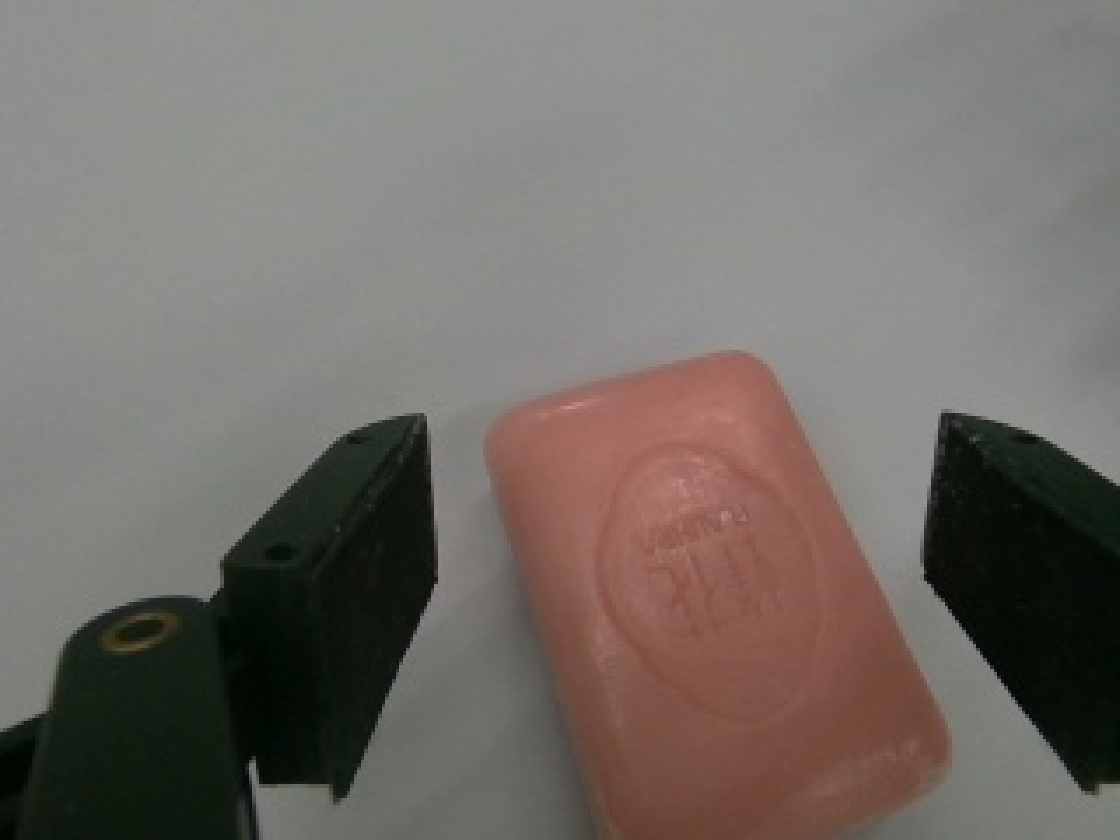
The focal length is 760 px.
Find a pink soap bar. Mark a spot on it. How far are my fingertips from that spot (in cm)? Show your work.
Where the fingertips would meet: pixel (671, 463), depth: about 11.2 cm
Pink soap bar: pixel (757, 729), depth: about 10.3 cm
Ahead = object depth - fingertip depth = 10.3 - 11.2 = -0.9 cm
Right of the fingertips: about 1.1 cm
Down from the fingertips: about 3.6 cm
Distance = sqrt(ahead^2 + right^2 + down^2) = sqrt((-0.9)^2 + 1.1^2 + 3.6^2) = 3.9 cm
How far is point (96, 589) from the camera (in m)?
0.13
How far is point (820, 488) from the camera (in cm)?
12.0
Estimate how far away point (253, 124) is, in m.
0.19
